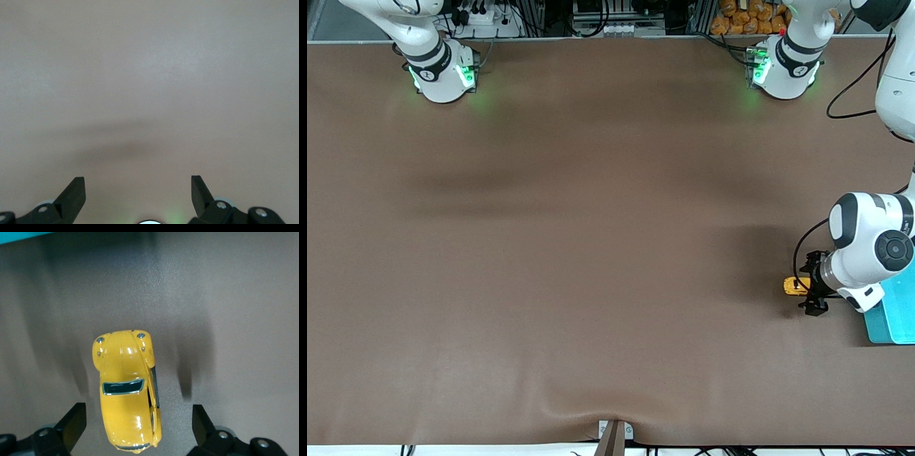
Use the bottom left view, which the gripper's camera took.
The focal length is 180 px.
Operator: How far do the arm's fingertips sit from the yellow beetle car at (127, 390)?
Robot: ~52 millimetres
